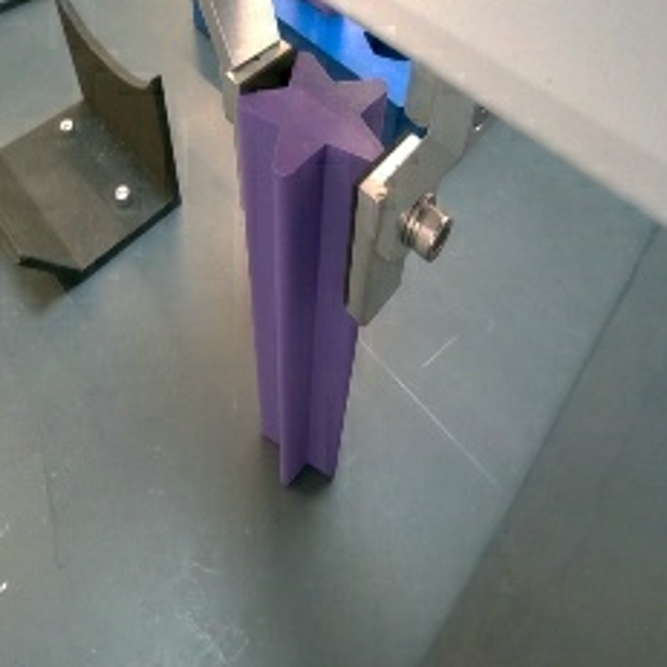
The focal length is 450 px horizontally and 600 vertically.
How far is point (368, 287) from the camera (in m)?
0.122
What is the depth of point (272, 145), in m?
0.125
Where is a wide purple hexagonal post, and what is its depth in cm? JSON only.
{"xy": [307, 145], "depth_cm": 11.7}
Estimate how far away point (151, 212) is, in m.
0.305
